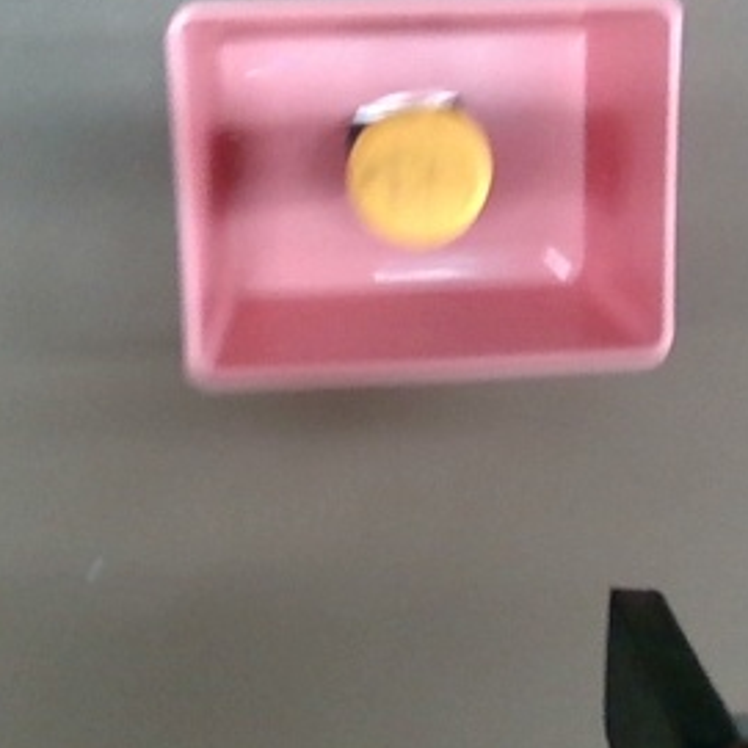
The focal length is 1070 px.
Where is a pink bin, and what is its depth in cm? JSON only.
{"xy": [553, 285], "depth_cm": 38.2}
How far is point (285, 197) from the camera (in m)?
0.375
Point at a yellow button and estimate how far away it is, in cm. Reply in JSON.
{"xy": [418, 161], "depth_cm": 29.4}
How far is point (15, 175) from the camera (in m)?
0.367
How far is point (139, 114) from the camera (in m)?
0.367
